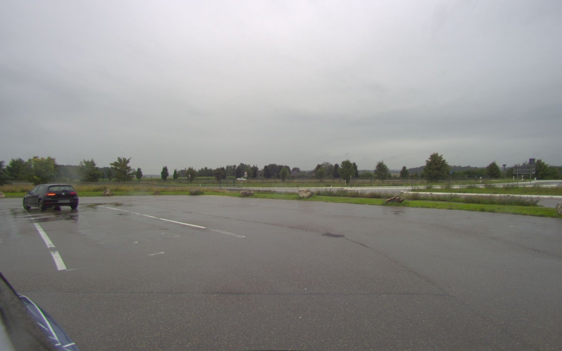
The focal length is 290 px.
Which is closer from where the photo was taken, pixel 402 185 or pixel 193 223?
pixel 193 223

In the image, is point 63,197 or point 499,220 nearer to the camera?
point 499,220

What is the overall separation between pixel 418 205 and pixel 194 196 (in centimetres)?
1824

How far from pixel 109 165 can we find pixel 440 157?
75153mm

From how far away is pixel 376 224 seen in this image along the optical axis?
27.2ft

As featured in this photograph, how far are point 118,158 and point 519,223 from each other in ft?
267

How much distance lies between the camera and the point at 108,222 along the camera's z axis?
10511mm

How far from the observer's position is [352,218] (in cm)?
979

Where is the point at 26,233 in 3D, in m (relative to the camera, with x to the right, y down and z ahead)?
(-7.42, 1.69, 8.67)

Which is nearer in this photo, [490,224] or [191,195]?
[490,224]

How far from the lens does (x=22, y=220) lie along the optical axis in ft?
38.8

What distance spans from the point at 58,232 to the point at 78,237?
1.27 m

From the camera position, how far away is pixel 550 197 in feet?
78.7

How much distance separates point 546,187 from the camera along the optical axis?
96.2ft

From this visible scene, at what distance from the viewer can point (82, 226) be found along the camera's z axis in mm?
9964

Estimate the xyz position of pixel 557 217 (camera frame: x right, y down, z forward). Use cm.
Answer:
(831, 125, 864)

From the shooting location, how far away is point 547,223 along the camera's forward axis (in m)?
7.68

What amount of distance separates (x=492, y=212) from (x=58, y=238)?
44.0 feet

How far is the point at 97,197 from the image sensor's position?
28.1 meters

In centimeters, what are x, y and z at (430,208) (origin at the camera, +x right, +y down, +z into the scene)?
(626, 133, 1187)

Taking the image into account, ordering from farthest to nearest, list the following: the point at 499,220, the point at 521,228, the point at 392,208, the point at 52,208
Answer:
the point at 52,208, the point at 392,208, the point at 499,220, the point at 521,228

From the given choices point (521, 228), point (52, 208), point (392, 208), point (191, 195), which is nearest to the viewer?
point (521, 228)

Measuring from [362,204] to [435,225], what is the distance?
20.9 ft
